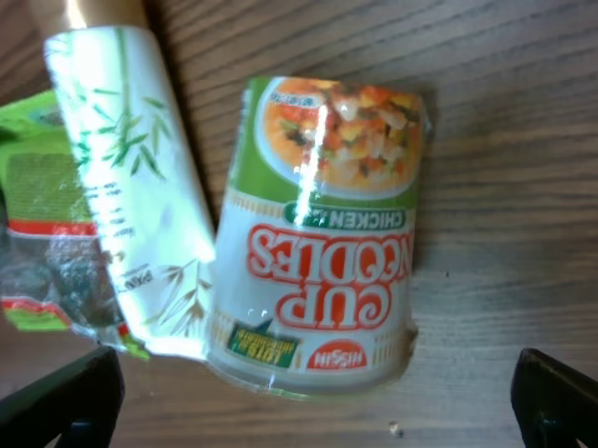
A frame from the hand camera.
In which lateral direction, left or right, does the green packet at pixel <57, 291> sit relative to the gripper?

left

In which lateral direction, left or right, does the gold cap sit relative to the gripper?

left

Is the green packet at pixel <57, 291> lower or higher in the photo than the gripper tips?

Higher.

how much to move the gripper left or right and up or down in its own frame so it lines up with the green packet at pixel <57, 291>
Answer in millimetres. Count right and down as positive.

(-167, 77)

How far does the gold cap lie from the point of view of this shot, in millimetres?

175

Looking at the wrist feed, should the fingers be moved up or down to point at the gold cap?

up

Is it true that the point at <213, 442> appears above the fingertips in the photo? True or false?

False.

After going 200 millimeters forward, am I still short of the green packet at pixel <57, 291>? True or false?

False.

